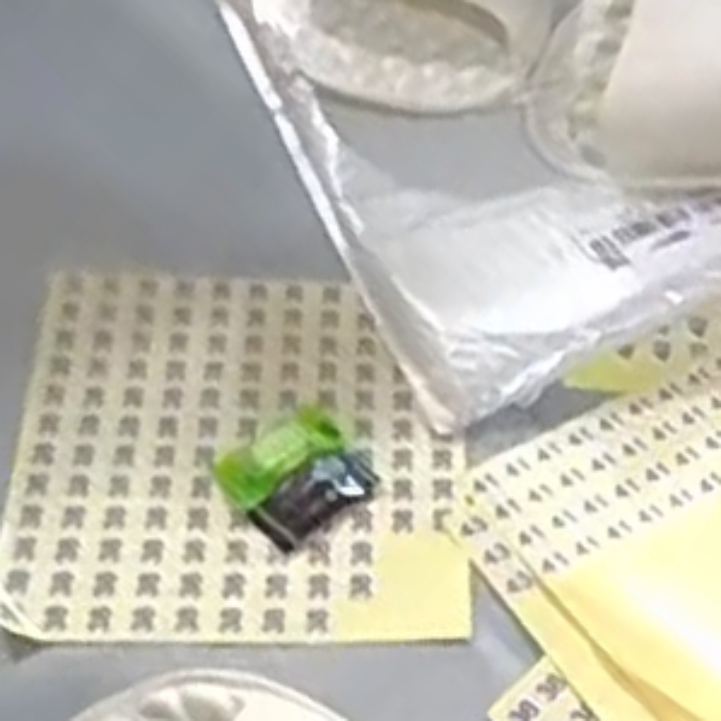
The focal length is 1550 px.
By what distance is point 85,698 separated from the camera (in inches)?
19.16

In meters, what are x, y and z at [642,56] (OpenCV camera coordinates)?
(0.111, -0.119, 0.613)

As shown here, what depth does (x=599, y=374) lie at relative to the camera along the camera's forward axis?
1.924ft

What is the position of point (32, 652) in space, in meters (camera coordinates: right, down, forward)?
(-0.105, 0.093, 0.501)

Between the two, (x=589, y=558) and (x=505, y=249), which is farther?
(x=505, y=249)

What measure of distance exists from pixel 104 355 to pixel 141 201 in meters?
0.09

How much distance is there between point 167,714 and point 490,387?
0.17 metres

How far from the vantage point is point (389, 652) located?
19.62 inches

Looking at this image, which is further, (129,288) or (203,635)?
(129,288)

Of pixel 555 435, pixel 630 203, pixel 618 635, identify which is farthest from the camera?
pixel 630 203

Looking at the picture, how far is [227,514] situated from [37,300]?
12.7 centimetres

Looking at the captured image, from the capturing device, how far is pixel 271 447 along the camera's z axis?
558mm

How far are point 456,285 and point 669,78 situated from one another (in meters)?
0.12

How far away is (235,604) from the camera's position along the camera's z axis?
0.52 metres

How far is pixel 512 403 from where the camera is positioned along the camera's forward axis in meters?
0.57

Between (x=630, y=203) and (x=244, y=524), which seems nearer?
(x=244, y=524)

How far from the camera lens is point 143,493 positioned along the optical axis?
1.796 feet

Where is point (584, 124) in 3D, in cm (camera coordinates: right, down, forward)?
(9.4, -9.9, 65.7)

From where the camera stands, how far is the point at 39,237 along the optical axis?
2.069 feet

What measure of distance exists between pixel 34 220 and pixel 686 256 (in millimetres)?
258

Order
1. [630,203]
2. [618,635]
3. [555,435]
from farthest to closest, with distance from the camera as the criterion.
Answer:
[630,203], [555,435], [618,635]

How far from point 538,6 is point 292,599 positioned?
1.003 ft

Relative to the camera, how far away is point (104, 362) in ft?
1.93
